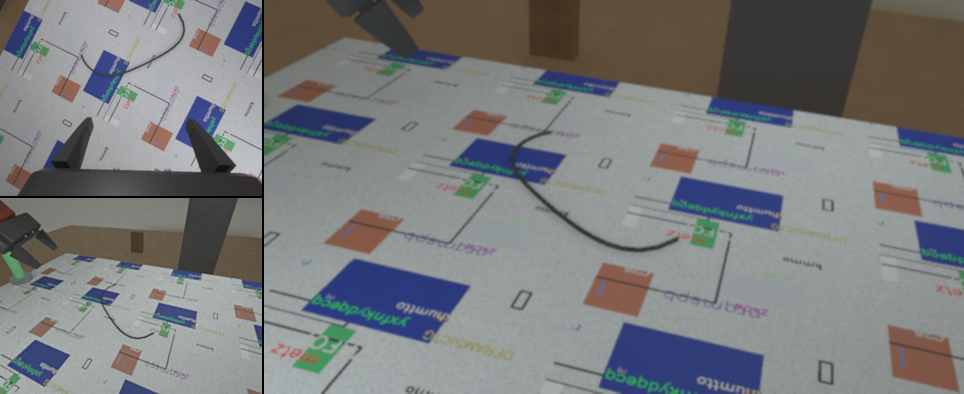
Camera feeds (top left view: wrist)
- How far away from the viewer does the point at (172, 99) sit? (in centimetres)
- around 33.6 centimetres
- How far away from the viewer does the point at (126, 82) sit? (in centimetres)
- around 34.4 centimetres
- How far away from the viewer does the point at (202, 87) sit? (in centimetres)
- around 33.3 centimetres
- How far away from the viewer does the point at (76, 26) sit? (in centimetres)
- around 35.6 centimetres
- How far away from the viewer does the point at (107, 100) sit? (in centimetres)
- around 34.5 centimetres
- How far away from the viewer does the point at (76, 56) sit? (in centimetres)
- around 35.4 centimetres
